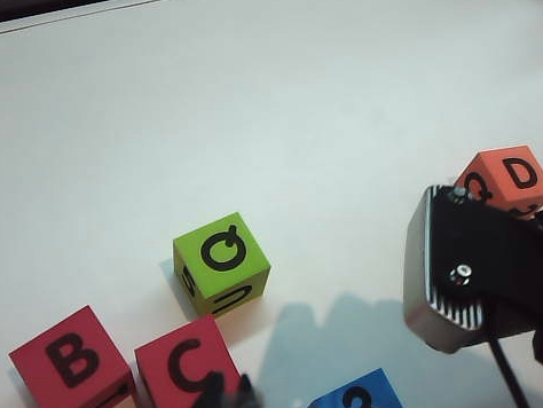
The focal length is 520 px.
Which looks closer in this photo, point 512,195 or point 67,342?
point 67,342

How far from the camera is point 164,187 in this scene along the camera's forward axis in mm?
443

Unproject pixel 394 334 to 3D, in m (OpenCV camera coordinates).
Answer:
(0.094, 0.099, 0.401)

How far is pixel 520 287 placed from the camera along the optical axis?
0.677 feet

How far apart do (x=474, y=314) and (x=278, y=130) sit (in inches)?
12.91

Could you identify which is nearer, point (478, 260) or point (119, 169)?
point (478, 260)

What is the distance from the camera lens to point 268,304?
40.0 cm

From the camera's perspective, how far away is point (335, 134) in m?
0.501

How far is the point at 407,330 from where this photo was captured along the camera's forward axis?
404mm

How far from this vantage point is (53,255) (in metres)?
0.398

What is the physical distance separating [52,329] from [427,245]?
23.3 centimetres

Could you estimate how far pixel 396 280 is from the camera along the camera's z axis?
0.426m

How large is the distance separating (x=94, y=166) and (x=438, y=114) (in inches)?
13.45

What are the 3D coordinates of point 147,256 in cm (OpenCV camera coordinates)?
(-9.6, 4.0, 40.8)

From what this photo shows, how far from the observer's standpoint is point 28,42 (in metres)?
0.509

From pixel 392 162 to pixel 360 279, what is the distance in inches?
5.12

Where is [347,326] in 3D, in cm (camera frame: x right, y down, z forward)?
(5.8, 9.3, 39.9)

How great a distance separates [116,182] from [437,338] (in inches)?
12.43

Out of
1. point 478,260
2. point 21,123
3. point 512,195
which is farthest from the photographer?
point 21,123

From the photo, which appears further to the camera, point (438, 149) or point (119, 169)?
point (438, 149)

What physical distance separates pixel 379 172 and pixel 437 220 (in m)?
0.276

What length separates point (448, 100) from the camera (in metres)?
0.548

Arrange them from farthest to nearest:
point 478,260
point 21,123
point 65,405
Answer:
point 21,123, point 65,405, point 478,260
